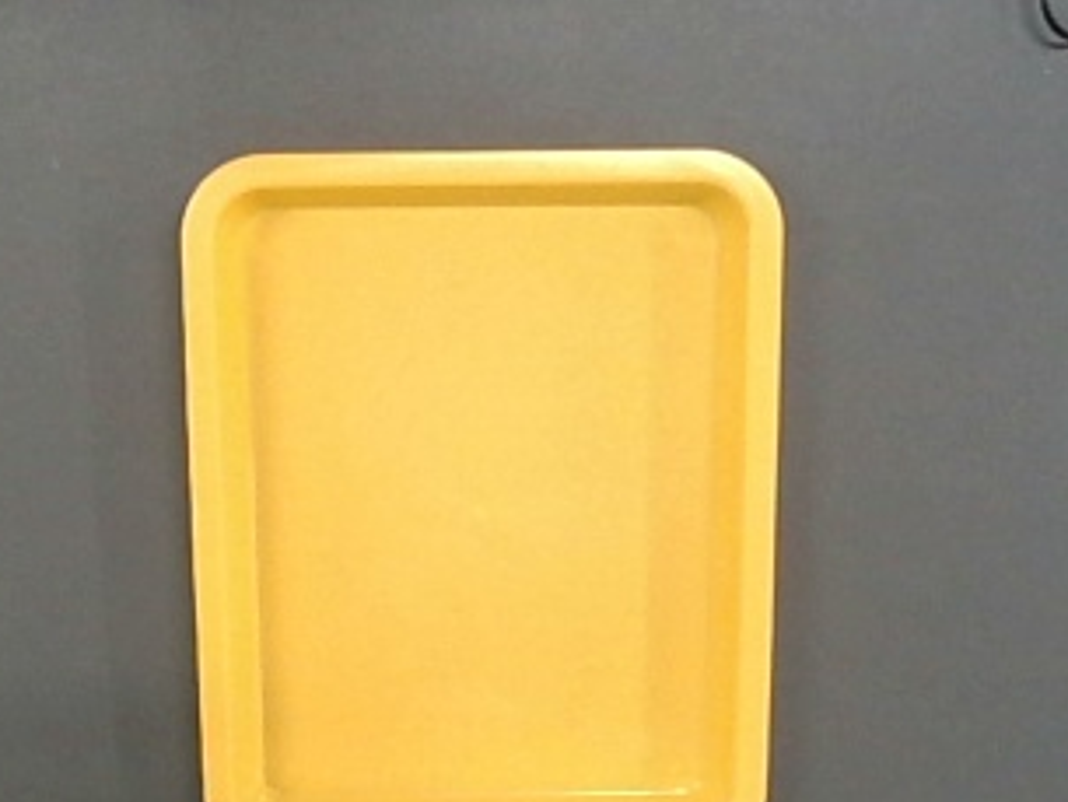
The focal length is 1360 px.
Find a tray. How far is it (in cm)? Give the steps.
Location: (484, 372)
Opposite edges: (193, 513), (771, 506)
Size in pixels = √((771 - 193)² + (513 - 506)²) = 578 px
Real size ≈ 26.4 cm
Depth = focal length · real size / size in pixels = 1360 · 26.4 / 578 = 62.1 cm
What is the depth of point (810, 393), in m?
0.635
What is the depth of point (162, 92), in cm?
62.0
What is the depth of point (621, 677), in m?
0.657
